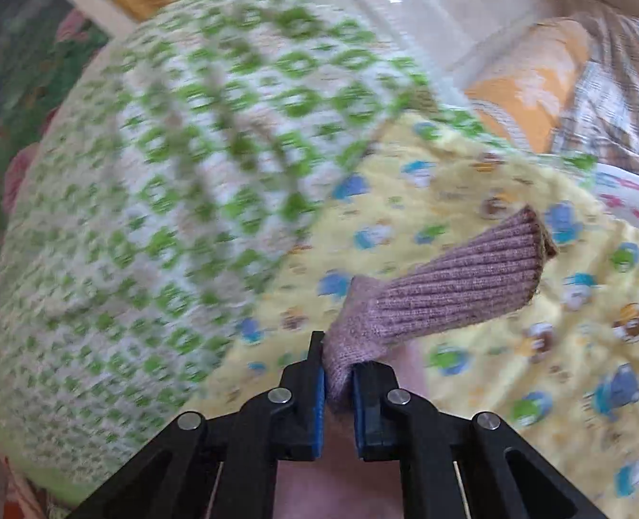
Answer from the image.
<question>Point <265, 212> — depth? Tell me briefly.</question>
<answer>Close to 31.2 cm.</answer>
<question>camera to point <213, 180> distance pls
Answer in a sentence.</question>
<answer>It's 30.7 cm away.</answer>
<question>If you stretched a string from point <265, 212> straight to point <334, 301>, how long would it be? Tell me briefly.</question>
<answer>Around 12.0 cm.</answer>
